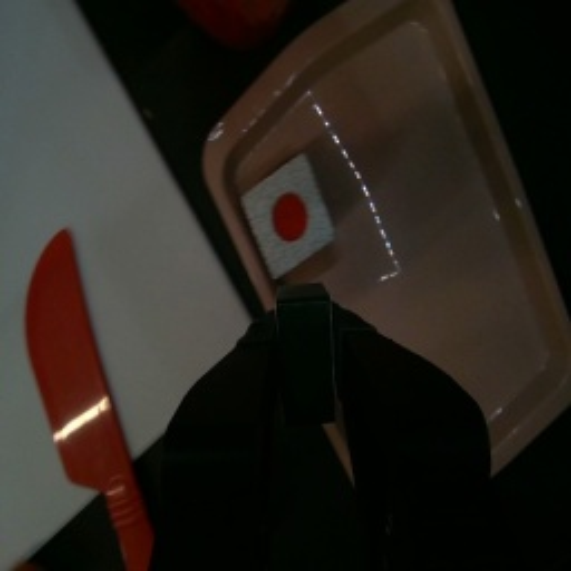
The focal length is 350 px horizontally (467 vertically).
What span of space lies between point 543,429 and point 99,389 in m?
0.260

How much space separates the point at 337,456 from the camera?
0.212 metres

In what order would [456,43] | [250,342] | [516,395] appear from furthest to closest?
[516,395] > [456,43] > [250,342]

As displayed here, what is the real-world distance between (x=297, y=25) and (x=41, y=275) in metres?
0.176

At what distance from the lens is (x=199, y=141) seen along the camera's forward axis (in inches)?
7.53

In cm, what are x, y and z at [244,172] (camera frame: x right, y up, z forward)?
(-2.4, 4.7, 19.1)

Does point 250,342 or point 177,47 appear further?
point 177,47

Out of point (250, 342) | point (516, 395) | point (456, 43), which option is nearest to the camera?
point (250, 342)

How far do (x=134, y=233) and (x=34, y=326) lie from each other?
0.236 feet

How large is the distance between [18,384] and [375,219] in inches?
8.65

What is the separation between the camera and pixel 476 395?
0.211 metres

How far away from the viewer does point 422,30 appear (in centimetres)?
18.4

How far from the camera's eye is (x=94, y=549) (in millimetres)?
216

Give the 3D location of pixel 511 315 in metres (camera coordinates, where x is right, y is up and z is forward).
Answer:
(0.133, -0.013, 0.206)

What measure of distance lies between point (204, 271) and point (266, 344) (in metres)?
0.101

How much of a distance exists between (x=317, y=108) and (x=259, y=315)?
9.2 centimetres

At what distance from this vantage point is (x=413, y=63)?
188 millimetres

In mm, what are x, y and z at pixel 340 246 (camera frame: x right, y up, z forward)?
(30, 17, 198)

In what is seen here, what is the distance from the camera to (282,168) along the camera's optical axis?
17.8cm

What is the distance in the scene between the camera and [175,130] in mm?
190

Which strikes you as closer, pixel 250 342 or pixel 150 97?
pixel 250 342

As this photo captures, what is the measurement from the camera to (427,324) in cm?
20.5
